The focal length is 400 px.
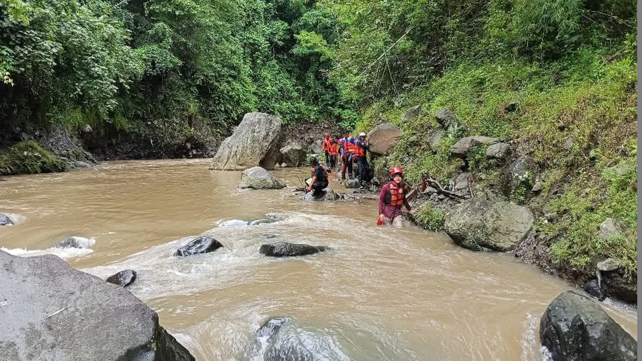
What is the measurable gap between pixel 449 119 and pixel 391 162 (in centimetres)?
206

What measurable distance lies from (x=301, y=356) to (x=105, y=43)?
55.3 ft

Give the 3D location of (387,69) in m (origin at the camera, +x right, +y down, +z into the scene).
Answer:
(2.47, -4.10, 14.93)

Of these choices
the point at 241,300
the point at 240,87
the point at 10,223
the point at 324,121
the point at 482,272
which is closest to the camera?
the point at 241,300

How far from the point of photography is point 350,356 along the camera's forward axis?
3.12 metres

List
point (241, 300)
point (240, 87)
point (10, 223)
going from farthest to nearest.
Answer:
point (240, 87) → point (10, 223) → point (241, 300)

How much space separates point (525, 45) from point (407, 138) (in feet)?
11.6

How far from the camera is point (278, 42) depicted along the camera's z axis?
31.5m

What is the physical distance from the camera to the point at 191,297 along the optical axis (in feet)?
13.8

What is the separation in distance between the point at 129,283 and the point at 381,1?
12456mm

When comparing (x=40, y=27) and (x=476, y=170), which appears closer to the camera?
(x=476, y=170)

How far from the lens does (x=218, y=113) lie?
25703 mm

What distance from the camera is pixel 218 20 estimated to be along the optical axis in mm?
23469

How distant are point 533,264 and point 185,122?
21.5m

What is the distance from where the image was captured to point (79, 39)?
14.3m

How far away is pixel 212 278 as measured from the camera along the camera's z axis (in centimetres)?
475

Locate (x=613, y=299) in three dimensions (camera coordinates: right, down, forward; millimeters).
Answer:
(2965, 1206, 4090)

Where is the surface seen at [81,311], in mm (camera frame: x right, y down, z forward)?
(-1418, 774, 2393)

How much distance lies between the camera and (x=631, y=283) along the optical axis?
155 inches

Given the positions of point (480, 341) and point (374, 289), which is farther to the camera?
point (374, 289)

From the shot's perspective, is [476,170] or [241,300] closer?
[241,300]

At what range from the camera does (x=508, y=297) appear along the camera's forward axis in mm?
4262

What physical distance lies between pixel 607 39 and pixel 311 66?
1037 inches
